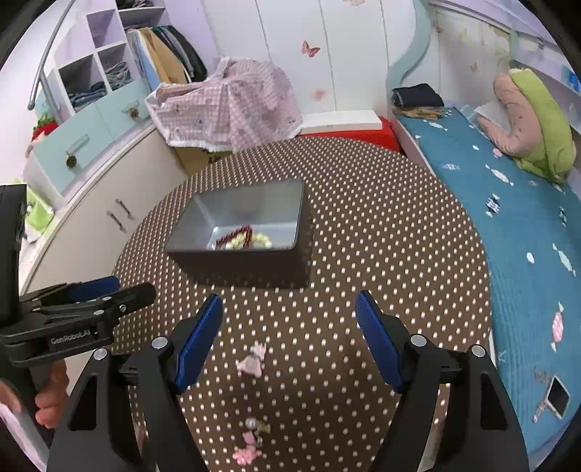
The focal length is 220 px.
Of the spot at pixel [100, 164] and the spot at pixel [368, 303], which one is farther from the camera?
Of the spot at pixel [368, 303] and the spot at pixel [100, 164], the more remote from the camera is the spot at pixel [100, 164].
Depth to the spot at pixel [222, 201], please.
From where the picture was taken, the spot at pixel [222, 201] is about 27.0 cm away.
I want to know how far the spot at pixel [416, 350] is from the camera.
Relative to the camera, the spot at pixel [416, 350] sits at a depth of 6.4 cm.
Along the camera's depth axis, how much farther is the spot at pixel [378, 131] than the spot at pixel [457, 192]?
Compared with the spot at pixel [457, 192], the spot at pixel [378, 131] is farther from the lens by 53.9 cm.
